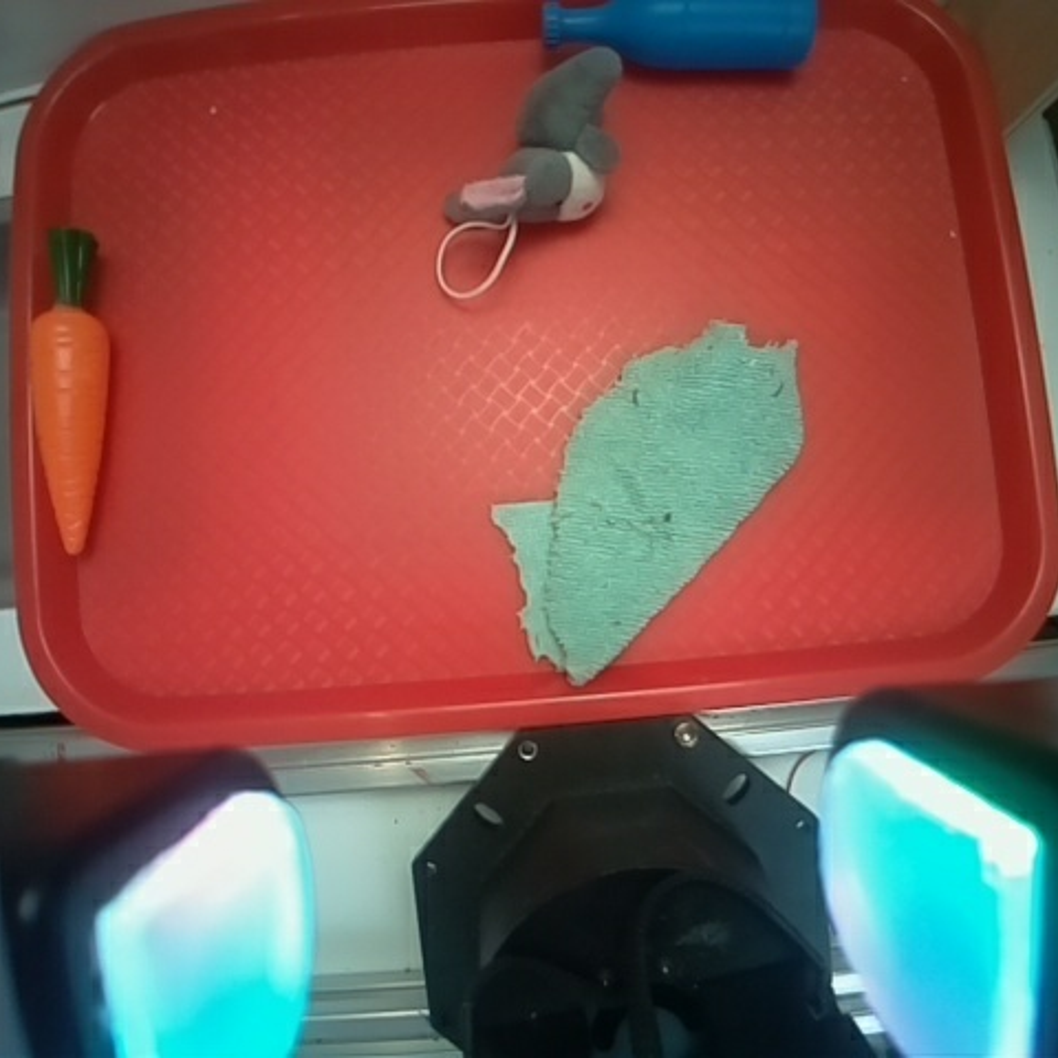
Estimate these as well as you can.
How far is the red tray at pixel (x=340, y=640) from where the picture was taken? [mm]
around 286 mm

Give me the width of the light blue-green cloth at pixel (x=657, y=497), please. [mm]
around 73 mm

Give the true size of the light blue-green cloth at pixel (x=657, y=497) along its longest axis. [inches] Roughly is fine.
around 6 in

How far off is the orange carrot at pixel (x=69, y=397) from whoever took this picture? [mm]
around 276 mm

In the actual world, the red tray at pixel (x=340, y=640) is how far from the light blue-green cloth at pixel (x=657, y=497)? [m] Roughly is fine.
around 0.14 m

